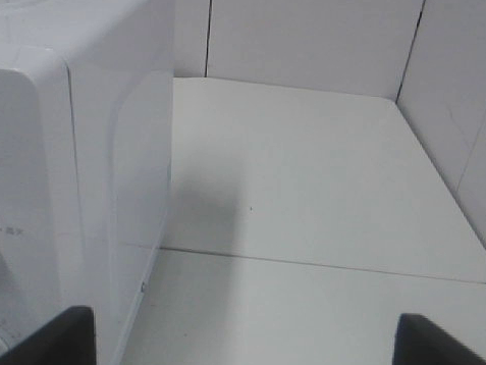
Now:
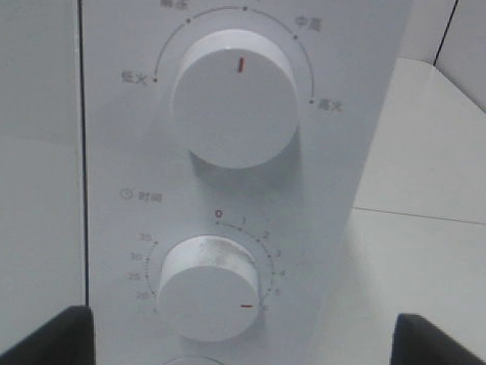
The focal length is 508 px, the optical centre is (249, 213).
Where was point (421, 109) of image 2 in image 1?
[364, 150]
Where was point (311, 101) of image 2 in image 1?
out of view
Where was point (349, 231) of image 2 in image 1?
[236, 281]
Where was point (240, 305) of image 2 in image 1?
out of view
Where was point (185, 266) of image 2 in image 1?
out of view
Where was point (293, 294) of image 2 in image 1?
hidden
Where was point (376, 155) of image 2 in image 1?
[296, 201]
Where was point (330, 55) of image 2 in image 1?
[1, 199]
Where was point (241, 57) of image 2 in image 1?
out of view
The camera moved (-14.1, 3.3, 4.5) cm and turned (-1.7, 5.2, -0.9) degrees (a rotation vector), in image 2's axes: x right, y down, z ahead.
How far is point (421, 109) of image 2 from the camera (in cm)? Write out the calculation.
Match in image 1: (364, 150)
Lens distortion: small
Without the rotation = (364, 150) rotated by (1.7, -5.2, 0.9) degrees = (318, 137)
Parallax in x = 318 - 421 = -103 px
Pixels from centre = 318 - 249 = 69 px
Depth = (focal length × move right - pixels from centre × move ahead) / parallax = (508 × (-14.1) - 69 × 4.5) / (-103) = (-7162.8 - 310.5) / (-103) = -7473.3 / (-103) = 72.6 cm
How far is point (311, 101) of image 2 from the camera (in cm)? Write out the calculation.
Match in image 1: out of view, so can't triangulate
Estimated depth ≈ 15.8 cm
